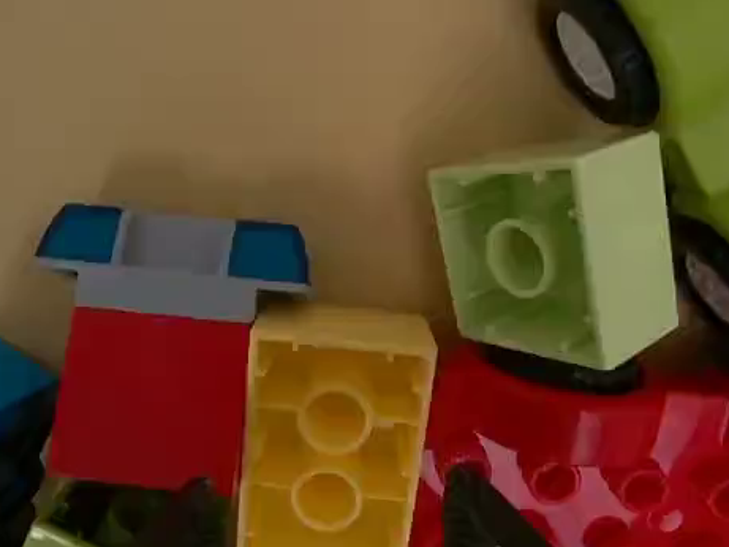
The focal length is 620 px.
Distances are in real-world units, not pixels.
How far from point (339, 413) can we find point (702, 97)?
77 mm

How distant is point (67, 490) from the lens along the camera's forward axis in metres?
0.12

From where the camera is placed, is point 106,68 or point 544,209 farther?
point 106,68

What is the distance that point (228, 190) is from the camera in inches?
4.85

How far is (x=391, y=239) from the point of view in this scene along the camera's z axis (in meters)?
0.12

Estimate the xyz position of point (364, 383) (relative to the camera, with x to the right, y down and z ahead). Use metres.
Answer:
(0.000, 0.019, 0.107)

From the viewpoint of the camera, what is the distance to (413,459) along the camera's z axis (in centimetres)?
10.8

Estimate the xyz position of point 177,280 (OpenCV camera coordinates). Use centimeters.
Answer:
(-3.2, 0.1, 10.4)

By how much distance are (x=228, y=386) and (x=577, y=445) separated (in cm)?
5.8

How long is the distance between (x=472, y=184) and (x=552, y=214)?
17 millimetres

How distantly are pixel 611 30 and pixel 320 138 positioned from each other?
5.4 centimetres

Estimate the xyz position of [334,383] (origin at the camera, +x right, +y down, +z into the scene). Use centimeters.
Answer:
(-0.5, 1.9, 10.5)

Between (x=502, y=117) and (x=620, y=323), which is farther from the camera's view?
(x=502, y=117)

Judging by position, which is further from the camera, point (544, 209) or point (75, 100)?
point (75, 100)

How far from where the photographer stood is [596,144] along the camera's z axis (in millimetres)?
94

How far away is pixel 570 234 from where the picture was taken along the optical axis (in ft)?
0.31

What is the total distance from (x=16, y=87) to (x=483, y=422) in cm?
11.0

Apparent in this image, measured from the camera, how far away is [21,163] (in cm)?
12.2

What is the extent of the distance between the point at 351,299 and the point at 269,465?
0.04 meters

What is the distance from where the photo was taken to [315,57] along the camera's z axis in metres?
0.12

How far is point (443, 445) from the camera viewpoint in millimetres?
116
